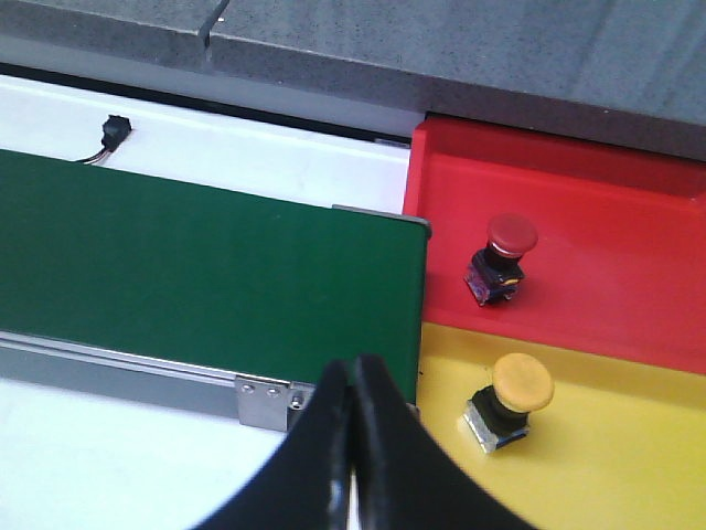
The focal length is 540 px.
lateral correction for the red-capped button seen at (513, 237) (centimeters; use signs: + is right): 11.8
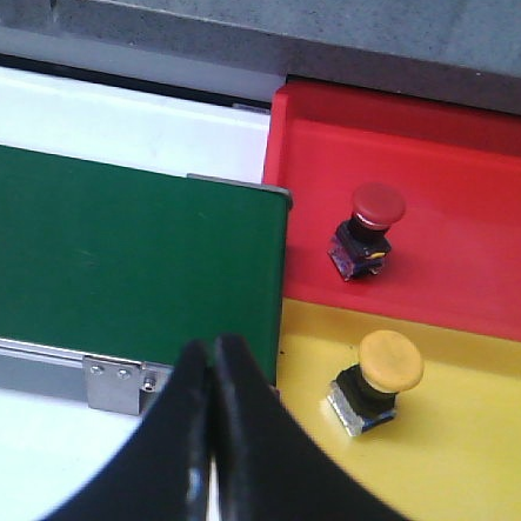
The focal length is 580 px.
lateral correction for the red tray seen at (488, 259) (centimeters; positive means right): 22.9
